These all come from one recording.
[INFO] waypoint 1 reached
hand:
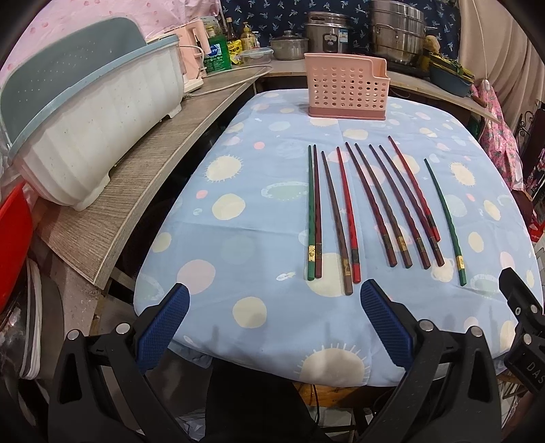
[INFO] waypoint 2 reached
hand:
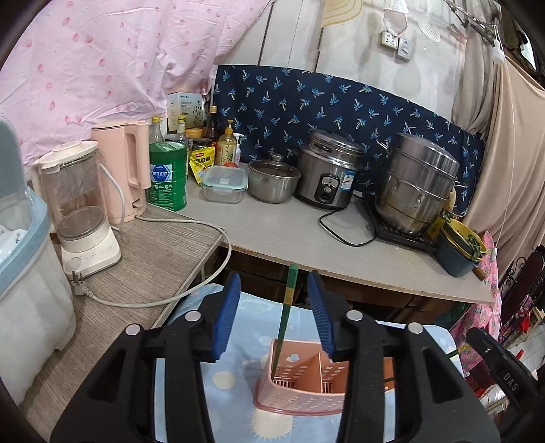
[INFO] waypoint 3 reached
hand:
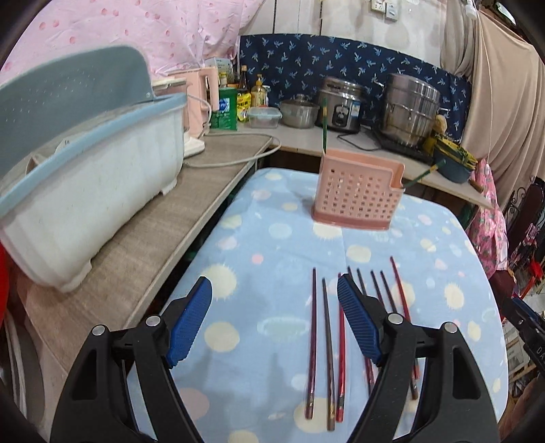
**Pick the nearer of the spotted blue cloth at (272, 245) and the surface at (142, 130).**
The surface at (142, 130).

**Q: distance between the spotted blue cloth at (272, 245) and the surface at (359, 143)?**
27.6 in.

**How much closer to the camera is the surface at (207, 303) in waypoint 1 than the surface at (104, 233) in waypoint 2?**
4.9 in.

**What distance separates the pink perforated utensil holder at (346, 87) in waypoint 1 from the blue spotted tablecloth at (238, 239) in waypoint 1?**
14.8 in.

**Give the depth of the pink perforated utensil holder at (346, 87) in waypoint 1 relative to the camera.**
14.1 in.

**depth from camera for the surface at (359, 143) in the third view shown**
32.5 in.

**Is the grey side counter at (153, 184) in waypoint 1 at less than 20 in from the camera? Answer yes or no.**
Yes.

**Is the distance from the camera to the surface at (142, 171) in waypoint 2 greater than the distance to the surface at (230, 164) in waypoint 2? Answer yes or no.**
No.

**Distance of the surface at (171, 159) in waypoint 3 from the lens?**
13.2 in.

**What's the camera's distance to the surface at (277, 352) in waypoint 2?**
7.7 in.

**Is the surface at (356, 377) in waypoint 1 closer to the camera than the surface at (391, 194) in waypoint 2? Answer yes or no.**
Yes.

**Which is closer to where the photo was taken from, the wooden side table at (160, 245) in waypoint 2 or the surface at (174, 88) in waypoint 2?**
The wooden side table at (160, 245) in waypoint 2.

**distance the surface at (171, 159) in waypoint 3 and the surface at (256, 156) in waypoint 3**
9.3 in.

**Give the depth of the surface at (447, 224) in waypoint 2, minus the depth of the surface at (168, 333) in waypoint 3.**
20.2 in.

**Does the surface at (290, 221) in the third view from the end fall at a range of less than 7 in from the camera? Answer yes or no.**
No.

